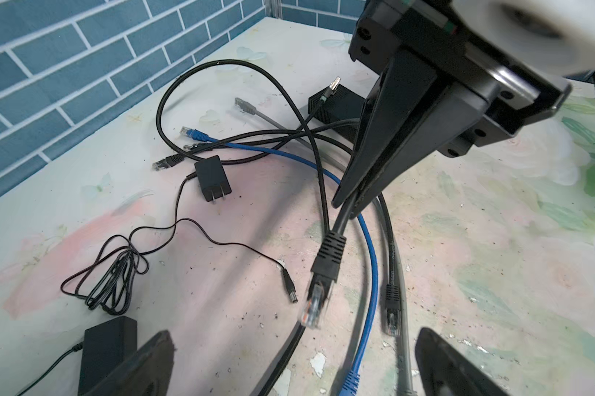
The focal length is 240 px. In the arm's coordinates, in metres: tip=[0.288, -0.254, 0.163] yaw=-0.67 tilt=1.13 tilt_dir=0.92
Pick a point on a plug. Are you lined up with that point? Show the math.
Plug: pixel (212, 178)
Where the gripper would land if lowered vertically: (299, 377)
Offset right in the picture: about -0.105 m
Offset up in the picture: about 0.199 m
Picture right, in the arm's axes = (cos(yaw), sin(yaw)) = (cos(-0.67), sin(-0.67)) = (0.784, -0.621)
Picture up, in the arm's axes = (-sin(yaw), cos(yaw)) = (0.621, 0.784)
Move = offset right * picture right + offset up * picture up = -0.105 * (0.784, -0.621) + 0.199 * (0.621, 0.784) = (0.041, 0.221) m
Goal = tip + move = (0.288, -0.254) + (0.041, 0.221) = (0.329, -0.033) m
Distance to move = sqrt(0.041^2 + 0.221^2) = 0.225 m
Lined up (within 0.02 m)? 0.225 >= 0.02, so no
